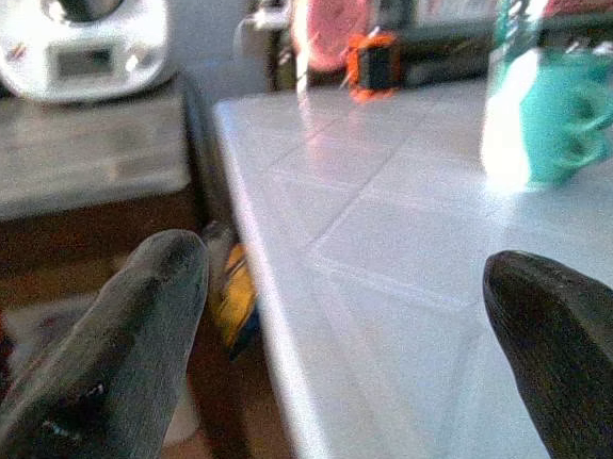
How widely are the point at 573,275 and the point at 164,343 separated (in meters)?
0.075

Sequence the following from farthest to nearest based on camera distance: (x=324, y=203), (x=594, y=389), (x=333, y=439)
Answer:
(x=324, y=203) > (x=333, y=439) > (x=594, y=389)

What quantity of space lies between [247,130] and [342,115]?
128 mm

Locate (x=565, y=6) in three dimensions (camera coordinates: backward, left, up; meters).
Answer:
(-0.815, -0.496, 0.427)

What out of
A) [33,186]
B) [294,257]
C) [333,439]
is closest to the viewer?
[333,439]

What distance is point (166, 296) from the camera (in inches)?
3.06

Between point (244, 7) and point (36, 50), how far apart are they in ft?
1.459

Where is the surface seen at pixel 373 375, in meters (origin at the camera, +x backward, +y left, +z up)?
(-0.185, -0.029, -0.063)

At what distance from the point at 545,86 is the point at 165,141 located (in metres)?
0.404

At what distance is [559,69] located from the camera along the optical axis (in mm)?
279

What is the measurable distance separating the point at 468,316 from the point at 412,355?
0.133 feet

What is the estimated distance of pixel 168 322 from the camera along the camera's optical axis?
7.9 cm

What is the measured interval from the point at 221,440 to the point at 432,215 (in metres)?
0.541

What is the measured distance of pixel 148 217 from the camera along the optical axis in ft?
1.454

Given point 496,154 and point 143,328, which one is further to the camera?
point 496,154

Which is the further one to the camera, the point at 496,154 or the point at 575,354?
the point at 496,154

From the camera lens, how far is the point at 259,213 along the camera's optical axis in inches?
13.30

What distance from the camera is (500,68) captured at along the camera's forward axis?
327 millimetres

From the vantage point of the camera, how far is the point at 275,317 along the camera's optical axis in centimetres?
23.2

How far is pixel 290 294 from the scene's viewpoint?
0.243 metres

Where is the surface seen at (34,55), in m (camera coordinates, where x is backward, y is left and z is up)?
(-0.703, 0.434, 0.278)

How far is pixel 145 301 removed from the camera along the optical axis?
7.1cm

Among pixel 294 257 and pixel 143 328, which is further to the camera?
pixel 294 257
